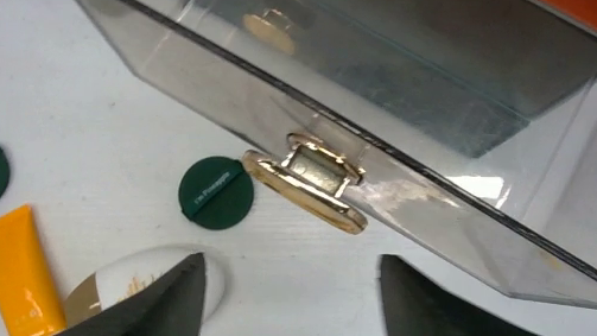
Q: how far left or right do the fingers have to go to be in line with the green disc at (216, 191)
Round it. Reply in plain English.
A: The lateral offset of the green disc at (216, 191) from the gripper fingertips is 5 centimetres left.
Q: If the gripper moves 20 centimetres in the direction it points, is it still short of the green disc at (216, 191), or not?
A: Nope
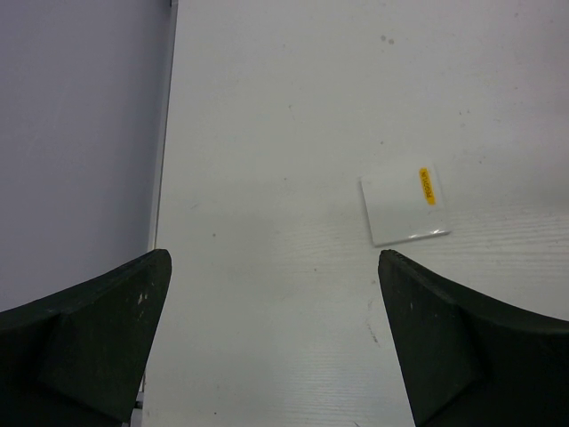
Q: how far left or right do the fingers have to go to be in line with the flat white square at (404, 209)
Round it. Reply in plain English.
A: The lateral offset of the flat white square at (404, 209) from the gripper fingertips is 12 centimetres right.
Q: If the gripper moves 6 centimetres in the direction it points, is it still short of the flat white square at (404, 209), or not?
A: Yep
